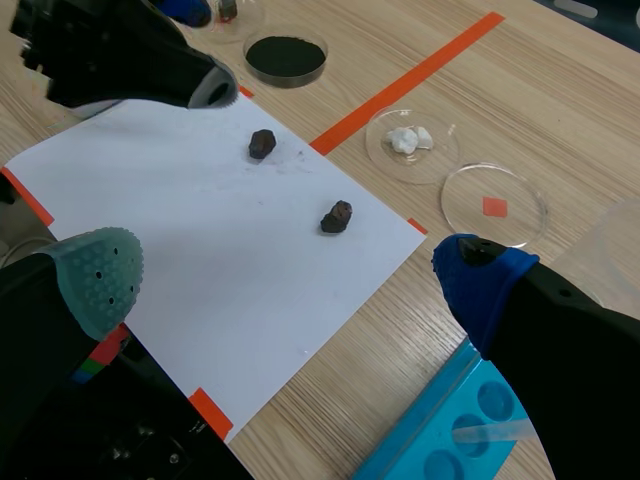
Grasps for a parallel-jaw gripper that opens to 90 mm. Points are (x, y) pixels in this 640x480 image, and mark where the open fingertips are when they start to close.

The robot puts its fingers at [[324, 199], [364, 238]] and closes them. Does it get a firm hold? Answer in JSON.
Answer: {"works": true}

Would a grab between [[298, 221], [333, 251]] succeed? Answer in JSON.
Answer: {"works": false, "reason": "misses"}

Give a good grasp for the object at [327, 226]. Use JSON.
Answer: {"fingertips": [[321, 208], [354, 238]]}

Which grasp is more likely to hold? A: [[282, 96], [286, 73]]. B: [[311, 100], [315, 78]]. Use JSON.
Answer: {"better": "A", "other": "finger_hits_object"}

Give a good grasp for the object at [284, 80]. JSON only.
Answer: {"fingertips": [[282, 72], [293, 97]]}

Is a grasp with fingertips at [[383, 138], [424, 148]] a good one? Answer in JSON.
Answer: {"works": false, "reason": "finger_hits_object"}

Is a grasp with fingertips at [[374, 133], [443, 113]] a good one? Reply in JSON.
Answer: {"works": false, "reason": "slips"}

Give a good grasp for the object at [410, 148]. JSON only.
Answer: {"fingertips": [[370, 150], [445, 134]]}

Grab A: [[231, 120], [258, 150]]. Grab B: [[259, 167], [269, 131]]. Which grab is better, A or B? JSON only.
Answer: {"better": "B", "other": "finger_hits_object"}

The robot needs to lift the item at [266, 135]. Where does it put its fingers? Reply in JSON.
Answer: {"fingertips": [[238, 151], [287, 146]]}

